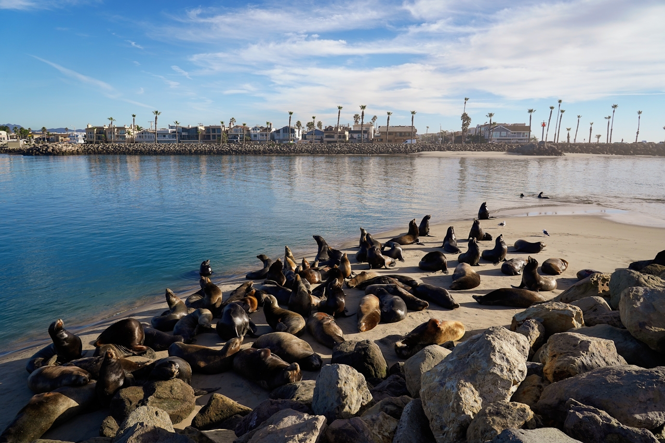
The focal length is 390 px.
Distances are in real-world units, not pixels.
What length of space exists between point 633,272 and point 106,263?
42.6 ft

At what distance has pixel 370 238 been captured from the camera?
11.6 meters

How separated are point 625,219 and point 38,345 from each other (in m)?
21.4

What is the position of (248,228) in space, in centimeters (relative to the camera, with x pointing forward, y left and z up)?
(1670, 359, -29)

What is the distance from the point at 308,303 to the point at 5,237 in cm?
1467

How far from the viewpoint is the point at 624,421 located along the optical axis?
118 inches

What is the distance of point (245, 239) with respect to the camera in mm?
14828

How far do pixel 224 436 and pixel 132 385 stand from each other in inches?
74.5

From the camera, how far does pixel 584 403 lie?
10.4ft

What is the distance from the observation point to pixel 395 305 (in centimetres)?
728

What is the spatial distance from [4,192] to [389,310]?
34.0m

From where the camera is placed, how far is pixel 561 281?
909 centimetres

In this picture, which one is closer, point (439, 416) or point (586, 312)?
point (439, 416)

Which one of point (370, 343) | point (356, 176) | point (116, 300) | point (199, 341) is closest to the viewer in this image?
point (370, 343)

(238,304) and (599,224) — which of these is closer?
(238,304)

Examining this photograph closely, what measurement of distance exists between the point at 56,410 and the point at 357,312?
4602mm

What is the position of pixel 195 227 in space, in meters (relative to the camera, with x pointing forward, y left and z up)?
(17.09, 5.99, -0.25)

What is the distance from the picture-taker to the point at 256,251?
1334 centimetres

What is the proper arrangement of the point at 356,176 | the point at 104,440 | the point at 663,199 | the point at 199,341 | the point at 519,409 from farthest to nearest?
the point at 356,176 > the point at 663,199 > the point at 199,341 > the point at 104,440 > the point at 519,409

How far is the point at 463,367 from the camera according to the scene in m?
3.44

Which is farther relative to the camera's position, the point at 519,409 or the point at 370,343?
the point at 370,343

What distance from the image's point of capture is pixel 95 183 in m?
35.4

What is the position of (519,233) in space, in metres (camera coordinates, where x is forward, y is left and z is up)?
(14.48, -6.92, -0.44)
